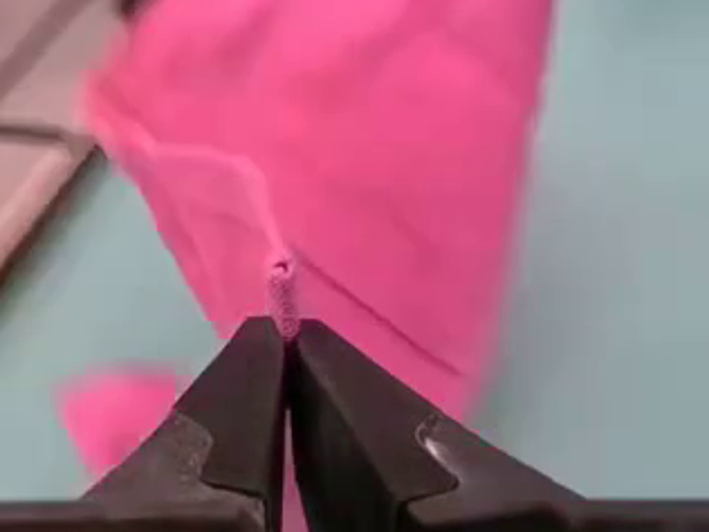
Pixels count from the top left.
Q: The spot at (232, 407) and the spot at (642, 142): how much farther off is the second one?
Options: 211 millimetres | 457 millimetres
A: 457 millimetres
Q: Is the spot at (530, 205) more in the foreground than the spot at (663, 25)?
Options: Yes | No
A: Yes
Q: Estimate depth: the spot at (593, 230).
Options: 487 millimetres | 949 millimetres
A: 487 millimetres
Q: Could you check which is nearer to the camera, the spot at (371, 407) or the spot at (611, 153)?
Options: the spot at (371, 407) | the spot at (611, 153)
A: the spot at (371, 407)
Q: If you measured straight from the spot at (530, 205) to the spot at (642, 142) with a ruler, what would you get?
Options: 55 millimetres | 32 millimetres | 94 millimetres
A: 94 millimetres
